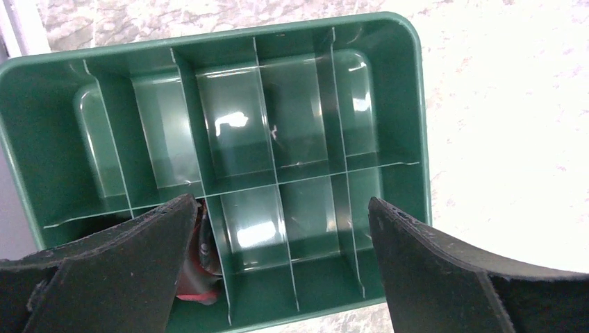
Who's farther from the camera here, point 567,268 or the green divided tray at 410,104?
Point 567,268.
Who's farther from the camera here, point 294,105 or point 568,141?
Point 568,141.
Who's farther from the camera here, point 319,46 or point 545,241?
Point 545,241.
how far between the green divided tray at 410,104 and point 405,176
0.067m.
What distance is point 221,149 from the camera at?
0.302m.
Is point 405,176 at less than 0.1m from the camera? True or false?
False.
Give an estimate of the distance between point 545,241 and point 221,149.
0.410m.
